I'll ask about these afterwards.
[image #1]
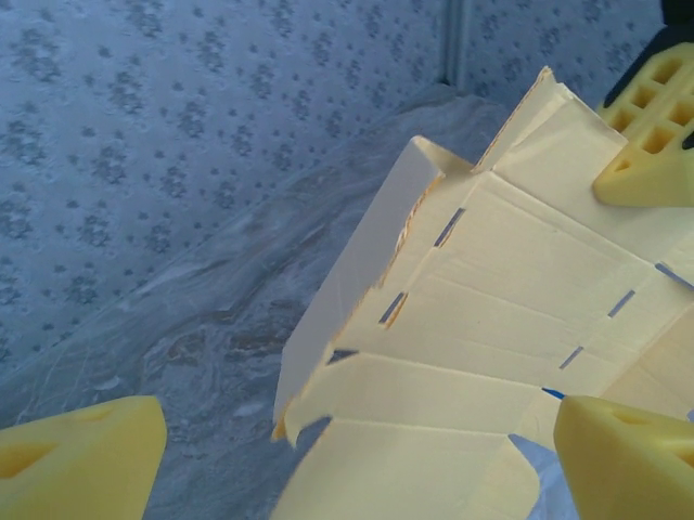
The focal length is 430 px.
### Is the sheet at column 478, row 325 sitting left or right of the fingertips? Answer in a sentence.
With respect to the fingers, the sheet at column 478, row 325 is located on the right.

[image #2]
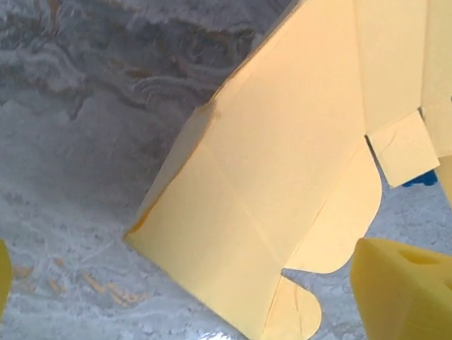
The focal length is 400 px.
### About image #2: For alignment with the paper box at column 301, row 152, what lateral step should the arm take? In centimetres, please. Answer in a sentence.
The off-center distance of the paper box at column 301, row 152 from the gripper centerline is 5.6 centimeters right.

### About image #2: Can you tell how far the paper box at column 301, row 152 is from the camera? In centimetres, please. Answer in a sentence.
The scene depth at the paper box at column 301, row 152 is 18.2 centimeters.

